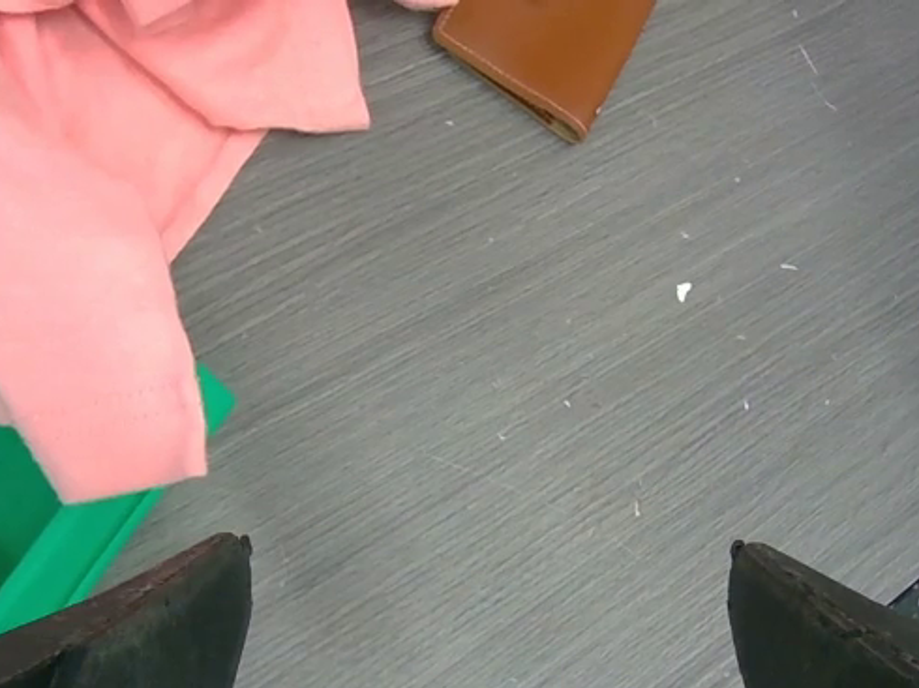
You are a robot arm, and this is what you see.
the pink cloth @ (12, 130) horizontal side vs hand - left
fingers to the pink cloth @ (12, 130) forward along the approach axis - 12.1 centimetres
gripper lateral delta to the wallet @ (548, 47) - right by 2.4 centimetres
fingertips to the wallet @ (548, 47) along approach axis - 28.0 centimetres
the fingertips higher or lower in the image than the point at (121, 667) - higher
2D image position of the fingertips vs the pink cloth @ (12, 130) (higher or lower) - lower
